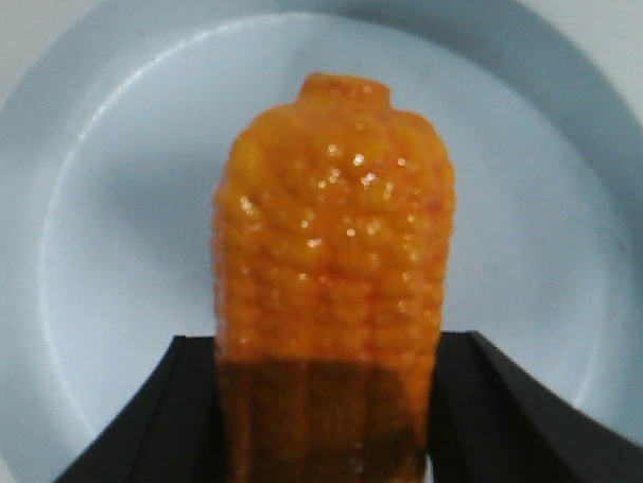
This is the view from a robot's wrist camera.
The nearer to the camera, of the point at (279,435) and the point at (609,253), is the point at (279,435).
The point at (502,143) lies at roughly 13.8cm from the camera.
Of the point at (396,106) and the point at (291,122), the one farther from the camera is the point at (396,106).
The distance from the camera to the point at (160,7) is 13.6cm.
